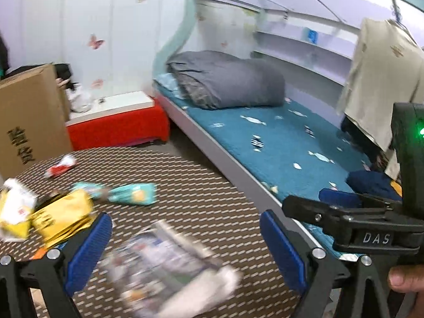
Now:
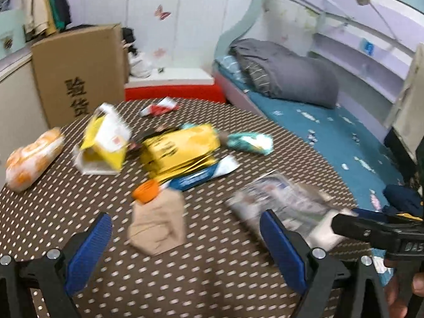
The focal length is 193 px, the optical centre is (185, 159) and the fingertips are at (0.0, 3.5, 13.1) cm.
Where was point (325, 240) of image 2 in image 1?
[187, 309]
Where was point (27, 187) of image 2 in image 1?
out of view
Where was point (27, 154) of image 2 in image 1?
out of view
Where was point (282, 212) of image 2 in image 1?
[150, 272]
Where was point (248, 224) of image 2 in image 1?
[115, 285]
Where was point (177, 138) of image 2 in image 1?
[54, 209]
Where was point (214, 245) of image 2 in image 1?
[92, 302]
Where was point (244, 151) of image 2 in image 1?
[128, 204]
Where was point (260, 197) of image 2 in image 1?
[128, 258]
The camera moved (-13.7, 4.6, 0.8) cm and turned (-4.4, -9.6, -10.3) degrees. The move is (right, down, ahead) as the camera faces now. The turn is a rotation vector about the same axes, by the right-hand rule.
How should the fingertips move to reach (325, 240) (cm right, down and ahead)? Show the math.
Match in image 1: (187, 309)
Lens distortion: too large to triangulate
Estimated depth ≈ 14.2 cm
Right of the camera ≈ 14.0 cm
Down from the camera ≈ 8.0 cm
From the fingertips = (right, down, depth) − fingertips = (14.0, 8.0, 14.2) − (0.0, 3.5, 13.1) = (14.0, 4.5, 1.1) cm
Is that point where the fingertips would close? no
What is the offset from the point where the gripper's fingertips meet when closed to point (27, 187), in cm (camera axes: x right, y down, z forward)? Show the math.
Match in image 1: out of view, so can't triangulate
Estimated depth ≈ 19.0 cm
Right of the camera ≈ -20.8 cm
Down from the camera ≈ 3.6 cm
From the fingertips = (right, down, depth) − fingertips = (-20.8, 3.6, 19.0) − (0.0, 3.5, 13.1) = (-20.8, 0.1, 5.9) cm
Is that point where the fingertips would close? no
